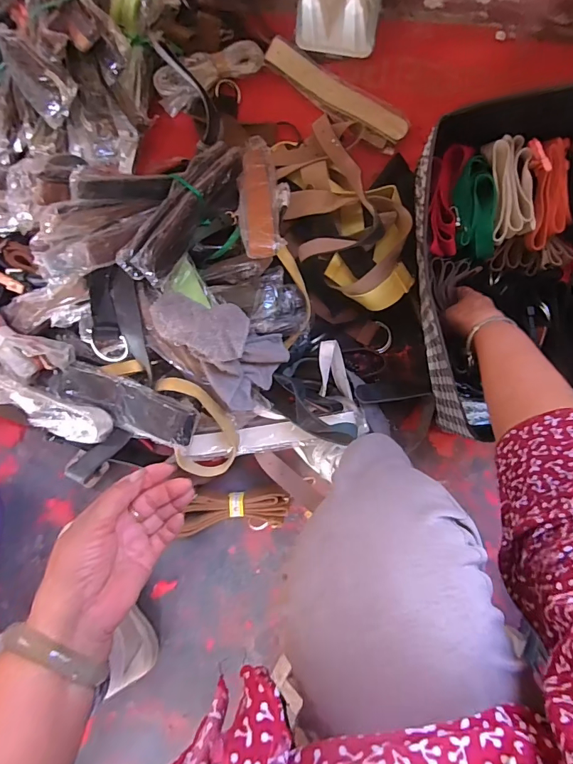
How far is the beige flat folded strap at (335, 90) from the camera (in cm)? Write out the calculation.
Edges: (265, 51), (403, 138)
Actual size: about 26.3 cm
Apparent size = sqrt((403 - 265)^2 + (138 - 51)^2) = 163 px
Focal length: about 420 px
Distance from the camera = focal length * actual size / apparent size = 420 * 26.3 / 163 = 67.8 cm
